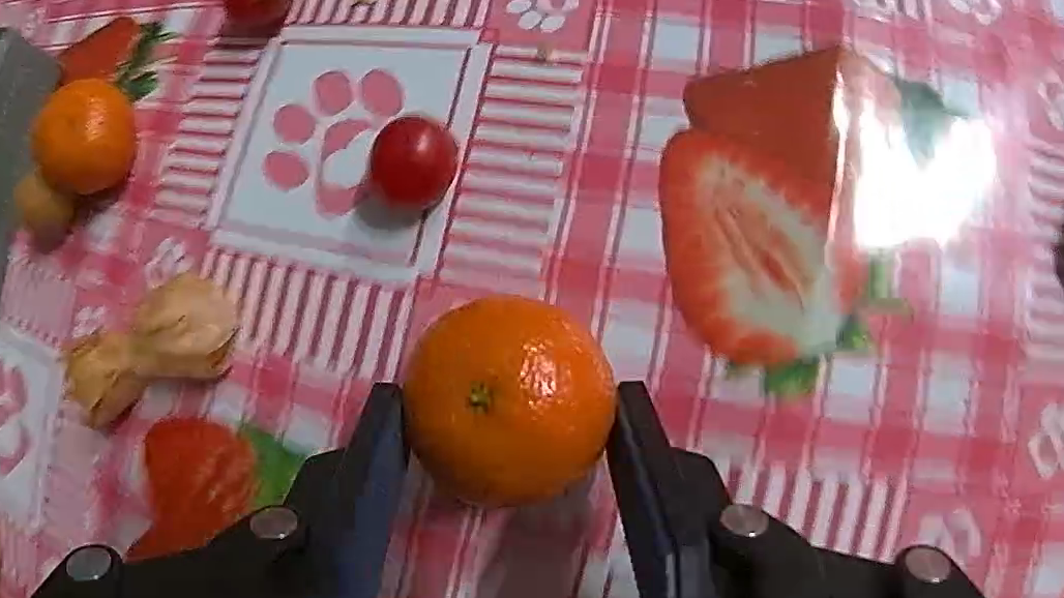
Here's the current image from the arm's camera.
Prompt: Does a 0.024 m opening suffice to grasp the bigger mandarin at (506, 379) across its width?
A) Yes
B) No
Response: B

